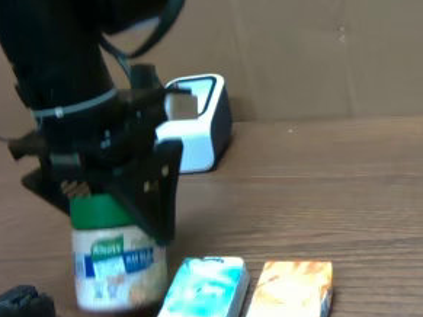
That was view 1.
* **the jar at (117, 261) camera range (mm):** 353
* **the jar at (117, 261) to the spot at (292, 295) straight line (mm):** 127
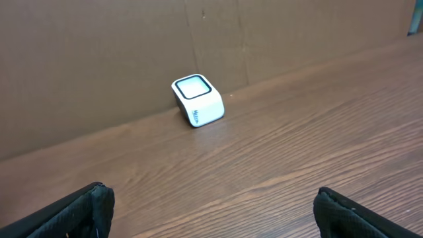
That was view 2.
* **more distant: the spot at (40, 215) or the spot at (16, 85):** spot at (16, 85)
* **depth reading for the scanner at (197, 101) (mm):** 488
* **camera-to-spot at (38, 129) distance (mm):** 559
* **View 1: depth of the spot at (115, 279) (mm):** 354
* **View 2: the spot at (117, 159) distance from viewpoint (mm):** 454
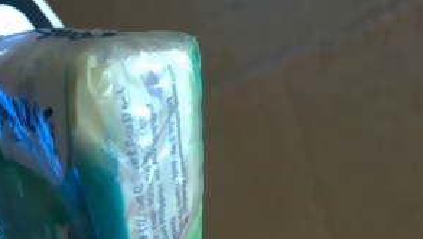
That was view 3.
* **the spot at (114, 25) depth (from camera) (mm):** 218
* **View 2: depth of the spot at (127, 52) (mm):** 545
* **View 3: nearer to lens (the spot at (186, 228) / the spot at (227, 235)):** spot at (186, 228)
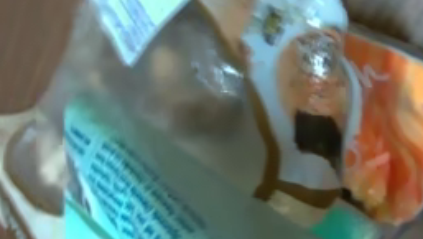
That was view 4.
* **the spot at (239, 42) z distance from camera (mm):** 164
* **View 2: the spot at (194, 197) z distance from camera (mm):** 323
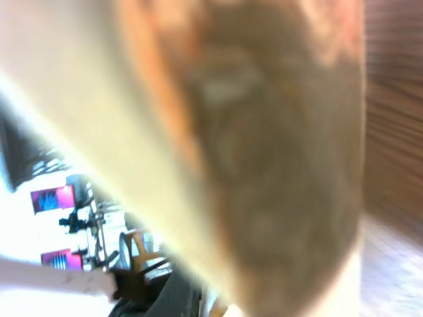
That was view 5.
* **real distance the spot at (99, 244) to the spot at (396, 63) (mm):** 2609
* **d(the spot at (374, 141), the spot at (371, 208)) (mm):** 48
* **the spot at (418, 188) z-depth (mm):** 171
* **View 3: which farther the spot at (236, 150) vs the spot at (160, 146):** spot at (236, 150)
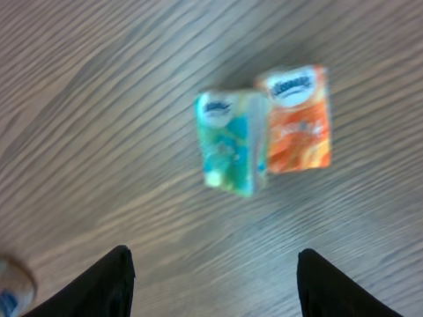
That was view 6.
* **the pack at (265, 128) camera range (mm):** 199
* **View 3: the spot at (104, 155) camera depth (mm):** 67
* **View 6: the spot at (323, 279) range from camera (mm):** 72
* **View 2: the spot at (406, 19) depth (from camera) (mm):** 766
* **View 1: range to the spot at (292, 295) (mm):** 324
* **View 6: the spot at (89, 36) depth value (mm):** 225
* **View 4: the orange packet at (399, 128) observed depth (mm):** 158
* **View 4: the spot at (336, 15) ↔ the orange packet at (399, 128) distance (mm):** 39
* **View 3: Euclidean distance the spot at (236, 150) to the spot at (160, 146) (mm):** 163
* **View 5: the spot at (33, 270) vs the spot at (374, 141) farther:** spot at (33, 270)
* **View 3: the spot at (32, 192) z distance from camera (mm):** 86
